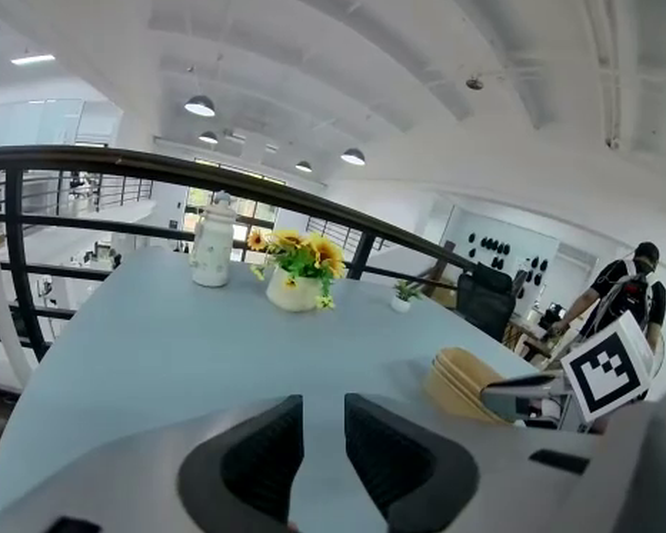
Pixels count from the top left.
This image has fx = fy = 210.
Taking depth into account, point 302,155 and point 498,257 are 5.9 meters apart.
Taking depth into account, point 300,329 and point 150,412 are 0.3 meters apart.
Taking depth into account, point 409,222 and point 259,97 are 4.3 meters apart.
From the viewpoint of this photo, point 259,97 is 4.0 meters away.
Point 498,257 lies at roughly 4.5 meters from the camera.
Point 409,222 sits 4.6 meters from the camera.
